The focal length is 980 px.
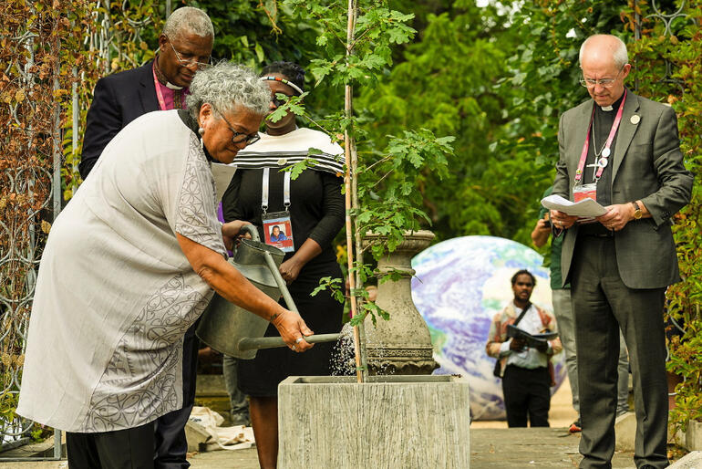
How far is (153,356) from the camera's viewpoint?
10.7 ft

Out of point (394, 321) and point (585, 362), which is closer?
point (585, 362)

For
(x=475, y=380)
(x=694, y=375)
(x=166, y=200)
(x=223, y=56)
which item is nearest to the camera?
(x=166, y=200)

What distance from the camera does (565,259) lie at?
4.82 meters

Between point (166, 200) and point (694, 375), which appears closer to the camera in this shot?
point (166, 200)

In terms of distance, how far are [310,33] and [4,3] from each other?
14.5 ft

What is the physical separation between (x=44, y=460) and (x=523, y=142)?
5.56 metres

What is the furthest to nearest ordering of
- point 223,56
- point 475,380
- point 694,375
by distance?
point 475,380, point 223,56, point 694,375

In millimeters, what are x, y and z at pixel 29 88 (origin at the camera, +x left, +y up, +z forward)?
(1792, 811, 5449)

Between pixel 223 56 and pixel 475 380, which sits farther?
pixel 475 380

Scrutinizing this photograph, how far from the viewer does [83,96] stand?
5.73 metres

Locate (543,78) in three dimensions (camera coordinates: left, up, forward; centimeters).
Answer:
(-169, 137, 856)

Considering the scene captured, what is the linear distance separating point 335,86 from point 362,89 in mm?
11069

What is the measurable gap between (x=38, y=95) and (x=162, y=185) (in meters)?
2.66

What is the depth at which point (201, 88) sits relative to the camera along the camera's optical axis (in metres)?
3.30

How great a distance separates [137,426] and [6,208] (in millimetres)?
2652

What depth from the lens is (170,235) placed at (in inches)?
126

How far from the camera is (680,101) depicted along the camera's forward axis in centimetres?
566

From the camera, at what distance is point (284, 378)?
186 inches

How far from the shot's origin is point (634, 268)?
458cm

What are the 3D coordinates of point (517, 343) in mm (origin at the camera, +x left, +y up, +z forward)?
(-1472, -964, 8648)

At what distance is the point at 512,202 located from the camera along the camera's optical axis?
18266 millimetres

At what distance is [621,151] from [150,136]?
8.02 ft
